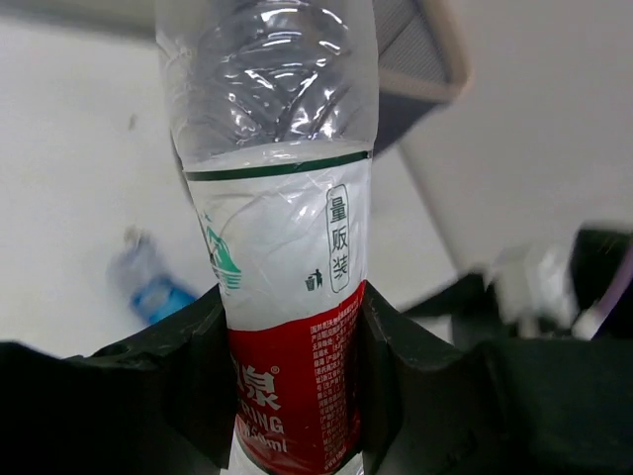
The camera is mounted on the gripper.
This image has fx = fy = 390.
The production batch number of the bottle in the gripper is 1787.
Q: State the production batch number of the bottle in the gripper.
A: Batch number 1787
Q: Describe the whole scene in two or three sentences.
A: A black gripper holds a clear plastic bottle with a red and white label over a white surface. Behind it, out of focus, lie a smaller clear bottle with a blue label and a dark container with a light brown rim. More blurry dark and white items can be seen at the right.
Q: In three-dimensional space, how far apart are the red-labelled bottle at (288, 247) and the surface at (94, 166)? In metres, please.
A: About 0.47 metres
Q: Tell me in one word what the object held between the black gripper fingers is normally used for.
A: Drinking
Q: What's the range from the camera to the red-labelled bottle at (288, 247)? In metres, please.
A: About 0.09 metres
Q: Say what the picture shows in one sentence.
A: The picture shows a close-up of a clear plastic bottle with a red and white label held in a black gripper, with a blurry white surface and other items behind it.
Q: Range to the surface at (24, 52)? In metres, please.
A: About 0.49 metres
